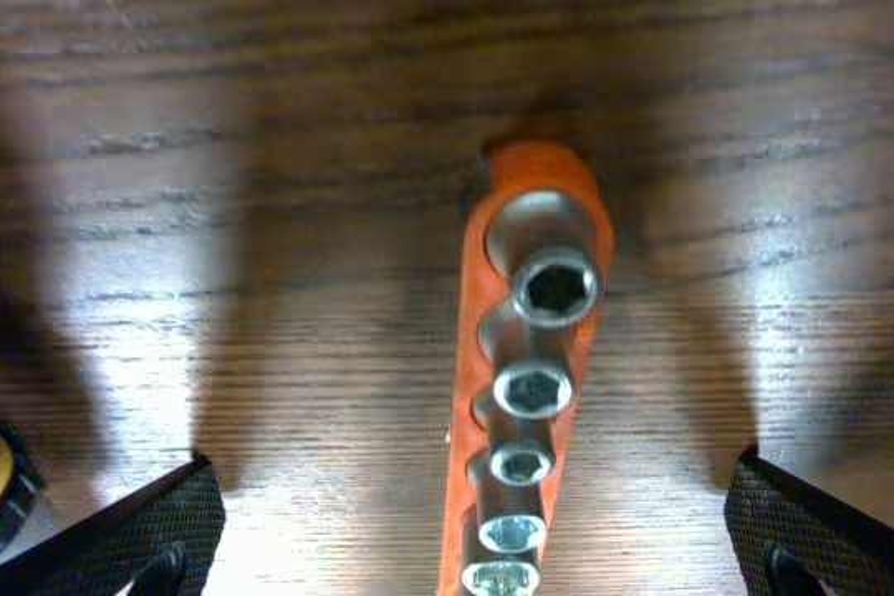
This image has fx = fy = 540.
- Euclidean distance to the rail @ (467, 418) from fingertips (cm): 2.8
